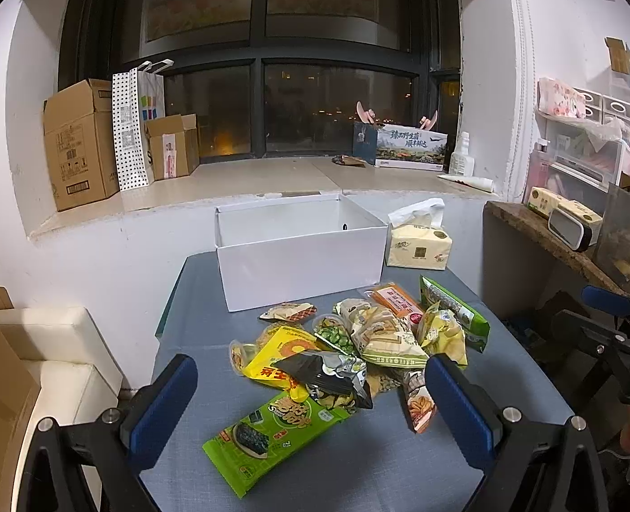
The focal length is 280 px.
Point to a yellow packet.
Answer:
(280, 355)

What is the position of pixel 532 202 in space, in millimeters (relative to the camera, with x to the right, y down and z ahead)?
(682, -183, 659)

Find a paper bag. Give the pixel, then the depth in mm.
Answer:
[136,130], 644 mm

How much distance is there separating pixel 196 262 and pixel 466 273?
81.2 cm

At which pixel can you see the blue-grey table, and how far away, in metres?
(363,481), 0.202 metres

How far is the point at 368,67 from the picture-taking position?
0.938m

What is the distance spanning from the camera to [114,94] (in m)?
0.554

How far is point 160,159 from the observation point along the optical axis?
75.5 cm

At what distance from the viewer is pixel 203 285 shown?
495 millimetres

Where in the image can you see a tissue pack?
(418,247)

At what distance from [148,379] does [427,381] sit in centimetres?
99.8

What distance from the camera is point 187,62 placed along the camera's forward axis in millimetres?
775

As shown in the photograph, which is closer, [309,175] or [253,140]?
[309,175]

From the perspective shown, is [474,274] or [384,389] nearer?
[384,389]

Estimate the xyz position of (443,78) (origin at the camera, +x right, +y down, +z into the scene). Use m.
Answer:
(0.542, -0.763, 0.903)

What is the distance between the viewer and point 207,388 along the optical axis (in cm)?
29.7

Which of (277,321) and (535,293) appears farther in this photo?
(535,293)

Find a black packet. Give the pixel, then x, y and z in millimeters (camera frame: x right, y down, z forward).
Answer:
[327,371], at (12, 105, 238)

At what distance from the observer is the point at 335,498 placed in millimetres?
186

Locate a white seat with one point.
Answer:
(58, 368)

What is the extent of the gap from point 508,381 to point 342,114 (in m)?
1.078

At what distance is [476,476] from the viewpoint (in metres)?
0.186

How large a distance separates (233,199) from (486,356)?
0.567 m
